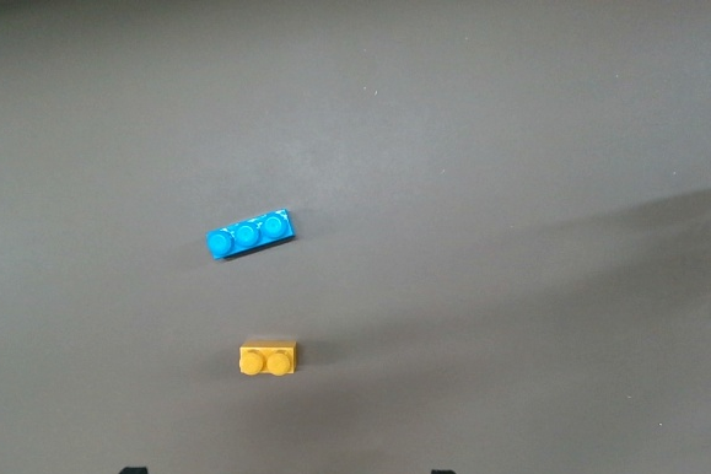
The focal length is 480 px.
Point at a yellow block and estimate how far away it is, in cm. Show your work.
Position in the image: (273, 356)
Endpoints: (240, 357), (295, 357)
Size in pixels = 295 - 240 = 55 px
True size: about 6.3 cm
Distance = focal length * true size / size in pixels = 480 * 6.3 / 55 = 55.0 cm
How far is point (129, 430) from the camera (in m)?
0.607
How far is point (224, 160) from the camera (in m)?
0.558
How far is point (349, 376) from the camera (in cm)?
59.1
